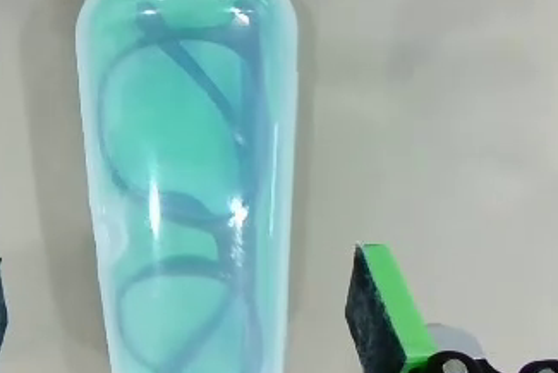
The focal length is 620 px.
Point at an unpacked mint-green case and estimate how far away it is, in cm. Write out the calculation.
Pixel: (179, 176)
Opposite edges: (90, 200), (291, 200)
Size in pixels = 291 - 90 = 201 px
True size ~ 6.7 cm
Distance = focal length * true size / size in pixels = 620 * 6.7 / 201 = 20.7 cm
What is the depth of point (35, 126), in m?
0.190
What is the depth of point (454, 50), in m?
0.203
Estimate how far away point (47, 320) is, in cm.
21.5
